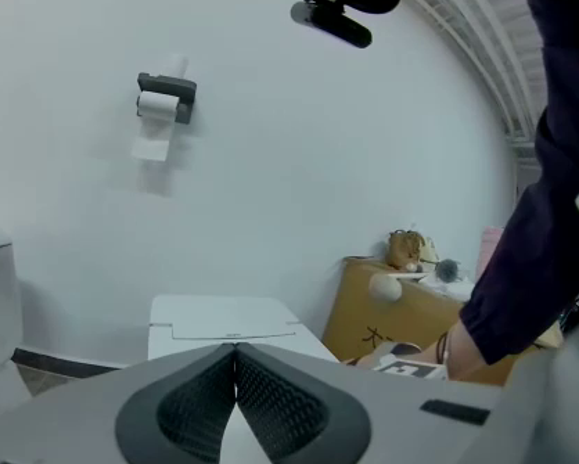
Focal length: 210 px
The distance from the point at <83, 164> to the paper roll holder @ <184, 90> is 37cm.
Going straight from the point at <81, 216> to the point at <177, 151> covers 37cm.
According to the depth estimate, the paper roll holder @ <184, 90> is 48cm from the camera.
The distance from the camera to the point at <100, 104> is 41cm.
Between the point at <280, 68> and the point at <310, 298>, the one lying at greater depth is the point at <310, 298>.
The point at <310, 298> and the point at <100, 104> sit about 103cm from each other.
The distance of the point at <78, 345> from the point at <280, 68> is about 126cm.
